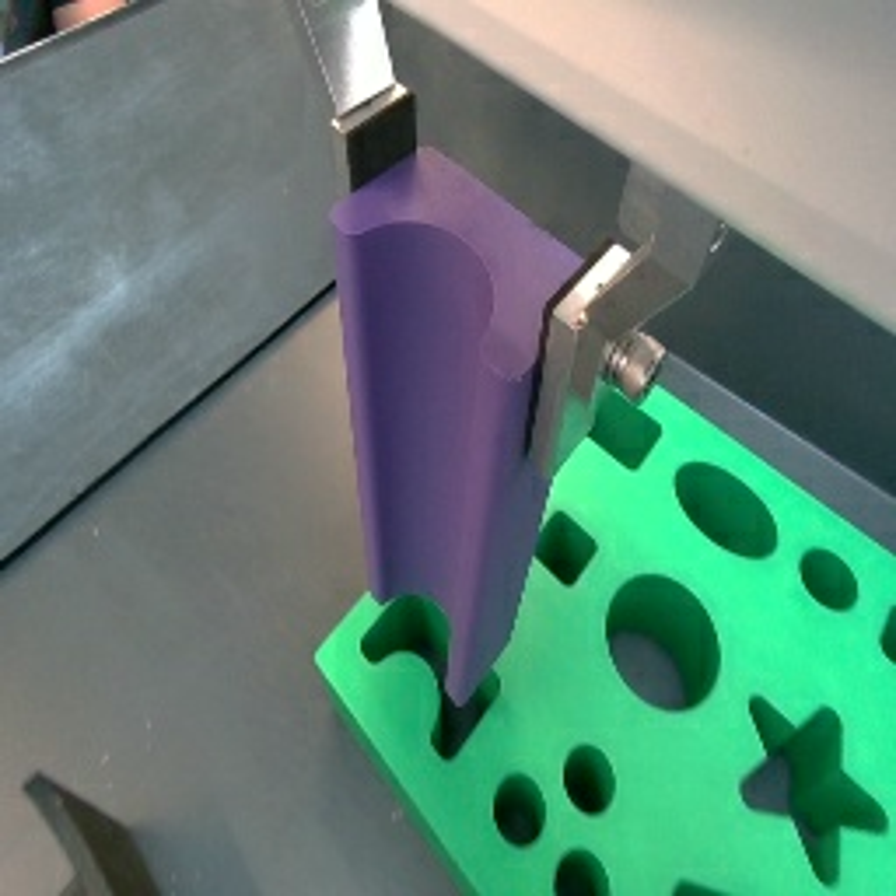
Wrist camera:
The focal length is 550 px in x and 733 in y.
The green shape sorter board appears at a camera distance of 27.6 cm.
